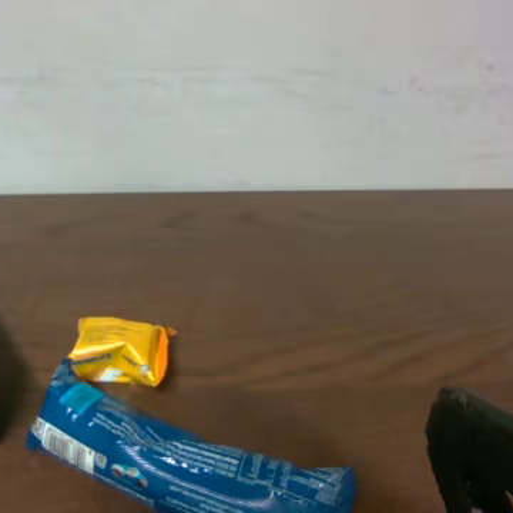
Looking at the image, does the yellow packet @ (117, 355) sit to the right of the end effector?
no
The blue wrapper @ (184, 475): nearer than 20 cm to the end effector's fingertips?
yes
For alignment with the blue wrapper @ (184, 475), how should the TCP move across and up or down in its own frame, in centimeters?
left by 0.9 cm; down by 12.0 cm
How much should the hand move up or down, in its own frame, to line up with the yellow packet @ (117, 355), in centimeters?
down by 11.9 cm
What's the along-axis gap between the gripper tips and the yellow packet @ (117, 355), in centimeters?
18.2 cm
